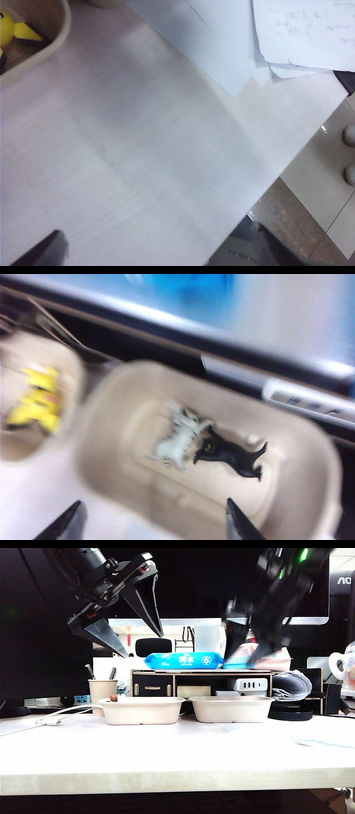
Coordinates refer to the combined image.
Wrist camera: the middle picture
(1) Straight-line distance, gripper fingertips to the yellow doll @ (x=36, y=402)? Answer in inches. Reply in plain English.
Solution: From the fingertips, the distance to the yellow doll @ (x=36, y=402) comes to 7.9 inches.
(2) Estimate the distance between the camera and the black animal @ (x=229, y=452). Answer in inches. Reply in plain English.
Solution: In this image, the depth of the black animal @ (x=229, y=452) is roughly 8.3 inches.
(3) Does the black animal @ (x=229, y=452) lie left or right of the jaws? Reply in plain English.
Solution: Compared with the jaws, the black animal @ (x=229, y=452) is off to the right.
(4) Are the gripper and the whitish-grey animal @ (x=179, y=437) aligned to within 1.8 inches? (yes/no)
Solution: no
